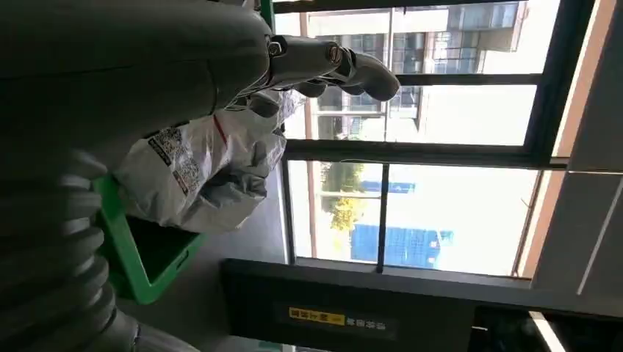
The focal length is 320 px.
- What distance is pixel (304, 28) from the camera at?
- About 2048 mm.
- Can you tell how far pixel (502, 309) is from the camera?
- Close to 416 mm.
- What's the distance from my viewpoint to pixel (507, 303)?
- It's 412 mm away.
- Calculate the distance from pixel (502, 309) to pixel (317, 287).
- Close to 253 mm.
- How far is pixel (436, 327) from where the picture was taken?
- It's roughly 445 mm from the lens.
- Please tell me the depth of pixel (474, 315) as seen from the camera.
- Its depth is about 428 mm.
